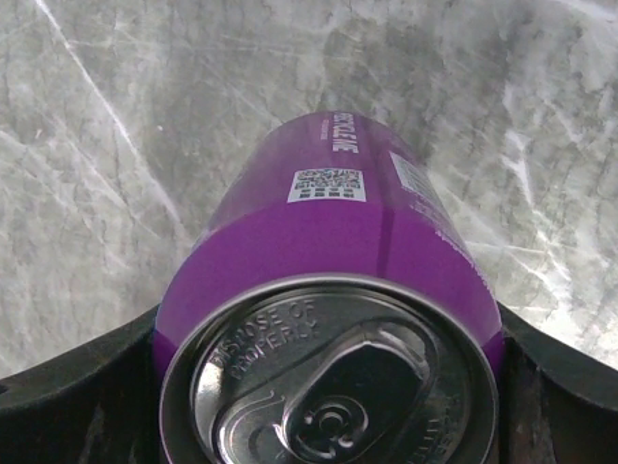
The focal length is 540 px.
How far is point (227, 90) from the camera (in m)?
0.202
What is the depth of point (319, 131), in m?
0.155
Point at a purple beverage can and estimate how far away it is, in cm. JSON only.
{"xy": [328, 340], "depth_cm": 9.0}
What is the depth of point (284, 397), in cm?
9.2
